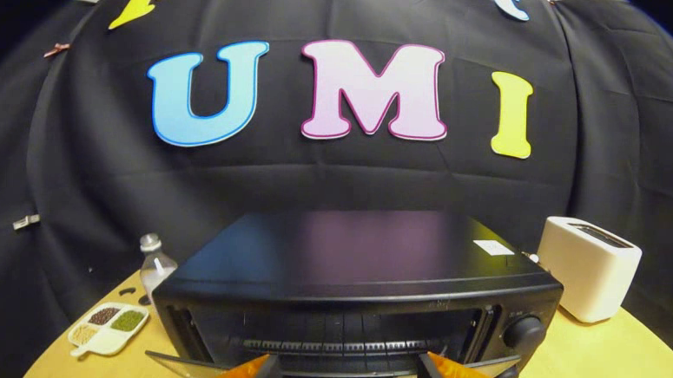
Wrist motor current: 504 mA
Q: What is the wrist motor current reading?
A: 504 mA
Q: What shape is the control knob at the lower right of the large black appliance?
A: The knob is round.
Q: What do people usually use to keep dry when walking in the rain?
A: An umbrella or a raincoat
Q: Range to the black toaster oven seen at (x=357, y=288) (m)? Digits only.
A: 0.172
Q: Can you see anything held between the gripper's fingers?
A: No, nothing can be seen held between the fingers.
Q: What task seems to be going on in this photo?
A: The robot seems to be working at the front of a toaster oven, perhaps opening or closing its door.
